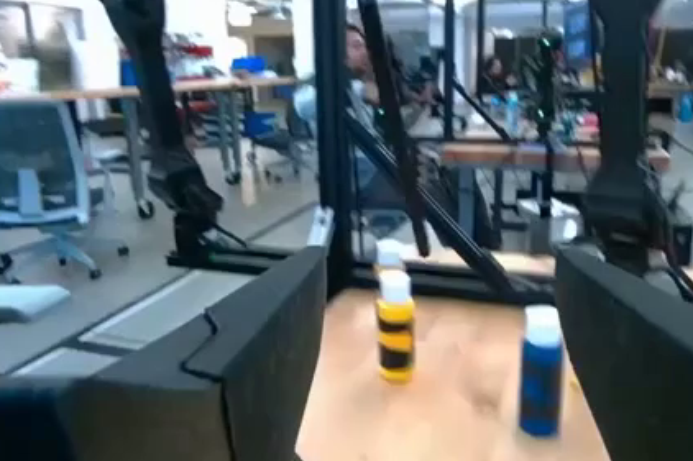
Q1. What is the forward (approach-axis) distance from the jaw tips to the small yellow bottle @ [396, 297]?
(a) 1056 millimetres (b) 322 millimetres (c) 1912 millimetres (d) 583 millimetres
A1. b

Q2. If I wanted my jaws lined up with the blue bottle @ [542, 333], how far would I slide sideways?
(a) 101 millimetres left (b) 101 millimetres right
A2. b

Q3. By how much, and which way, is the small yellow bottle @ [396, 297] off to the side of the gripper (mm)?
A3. 11 millimetres left

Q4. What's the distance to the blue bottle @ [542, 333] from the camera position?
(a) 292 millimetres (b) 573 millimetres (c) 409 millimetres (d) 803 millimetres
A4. c

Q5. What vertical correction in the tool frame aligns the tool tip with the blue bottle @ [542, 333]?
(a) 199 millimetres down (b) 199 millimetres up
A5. a

